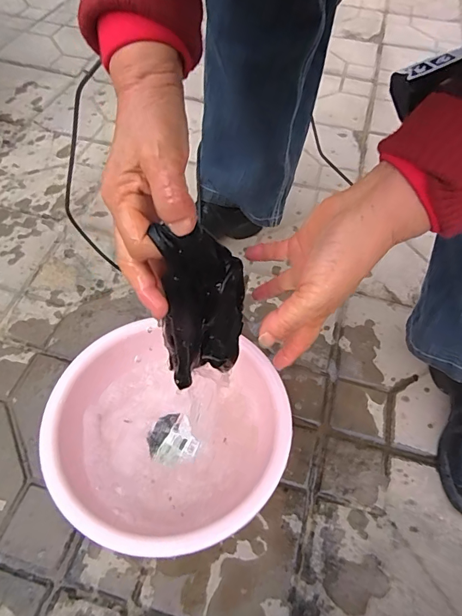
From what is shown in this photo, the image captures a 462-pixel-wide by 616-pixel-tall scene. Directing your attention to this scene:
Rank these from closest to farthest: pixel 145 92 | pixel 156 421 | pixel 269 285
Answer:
pixel 145 92, pixel 269 285, pixel 156 421

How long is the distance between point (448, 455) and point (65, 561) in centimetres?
48.2

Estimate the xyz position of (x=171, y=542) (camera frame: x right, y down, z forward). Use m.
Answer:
(-0.058, 0.230, 0.413)

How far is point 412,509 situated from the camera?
1.711ft

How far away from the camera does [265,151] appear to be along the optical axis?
0.584 meters

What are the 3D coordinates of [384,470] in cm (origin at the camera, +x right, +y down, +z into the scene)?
(20.0, 21.1, 54.7)

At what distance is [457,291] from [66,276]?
0.589 metres

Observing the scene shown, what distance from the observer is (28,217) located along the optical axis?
792 millimetres

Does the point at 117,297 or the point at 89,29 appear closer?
the point at 89,29

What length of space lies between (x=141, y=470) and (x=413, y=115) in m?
0.467

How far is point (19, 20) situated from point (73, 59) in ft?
1.062

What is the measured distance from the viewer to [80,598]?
0.450 metres

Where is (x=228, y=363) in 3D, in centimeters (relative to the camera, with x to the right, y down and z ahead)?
(-0.3, 5.0, 37.5)

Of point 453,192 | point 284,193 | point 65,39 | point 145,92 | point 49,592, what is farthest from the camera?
point 65,39

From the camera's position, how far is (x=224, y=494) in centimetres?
49.4

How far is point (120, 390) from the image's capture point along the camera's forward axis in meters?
0.570

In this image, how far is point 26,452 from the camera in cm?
54.0

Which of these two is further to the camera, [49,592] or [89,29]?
[49,592]

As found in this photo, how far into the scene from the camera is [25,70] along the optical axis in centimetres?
112.3

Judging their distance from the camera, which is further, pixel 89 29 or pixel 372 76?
pixel 372 76

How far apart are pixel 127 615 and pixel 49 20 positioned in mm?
1569

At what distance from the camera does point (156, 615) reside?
0.445m

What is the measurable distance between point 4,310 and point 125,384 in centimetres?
25.6
